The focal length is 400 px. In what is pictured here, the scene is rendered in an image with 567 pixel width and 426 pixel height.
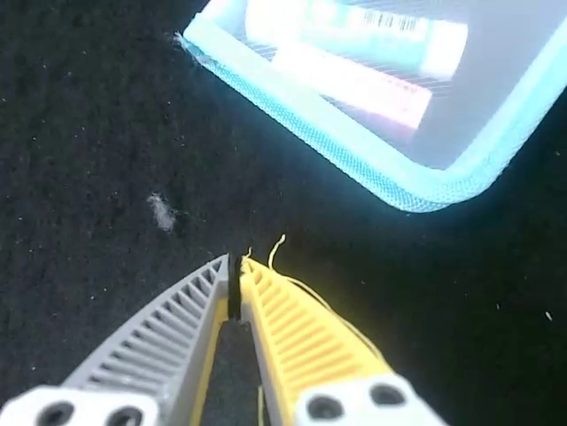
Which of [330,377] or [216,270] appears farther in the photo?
[216,270]

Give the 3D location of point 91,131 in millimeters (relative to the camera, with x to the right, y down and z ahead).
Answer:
(-83, -35, 184)

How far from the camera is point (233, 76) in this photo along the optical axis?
16.4 cm

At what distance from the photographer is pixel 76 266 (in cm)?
17.0

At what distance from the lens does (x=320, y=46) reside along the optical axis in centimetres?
17.7

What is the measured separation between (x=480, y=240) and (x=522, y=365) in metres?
0.045

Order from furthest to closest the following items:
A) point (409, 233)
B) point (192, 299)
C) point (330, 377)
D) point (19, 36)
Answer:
point (19, 36) > point (409, 233) > point (192, 299) > point (330, 377)

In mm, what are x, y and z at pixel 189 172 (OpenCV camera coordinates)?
(-36, -15, 173)

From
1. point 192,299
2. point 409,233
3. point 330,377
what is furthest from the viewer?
point 409,233

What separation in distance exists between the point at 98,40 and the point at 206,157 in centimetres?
8.4

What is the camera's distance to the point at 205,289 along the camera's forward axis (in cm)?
11.3

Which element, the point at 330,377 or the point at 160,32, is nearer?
the point at 330,377

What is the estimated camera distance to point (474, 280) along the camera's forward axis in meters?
0.148

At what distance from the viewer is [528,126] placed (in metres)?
0.144

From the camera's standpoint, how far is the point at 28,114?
7.54 inches

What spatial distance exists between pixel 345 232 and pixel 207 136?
0.072m

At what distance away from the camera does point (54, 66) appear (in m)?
0.196

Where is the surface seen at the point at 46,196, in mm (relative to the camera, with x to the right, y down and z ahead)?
(-101, -5, 180)

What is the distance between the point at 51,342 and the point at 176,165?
8.8cm

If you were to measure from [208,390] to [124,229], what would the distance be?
0.241 feet

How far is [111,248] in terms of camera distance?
6.68 inches

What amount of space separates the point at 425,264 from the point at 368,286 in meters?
0.023
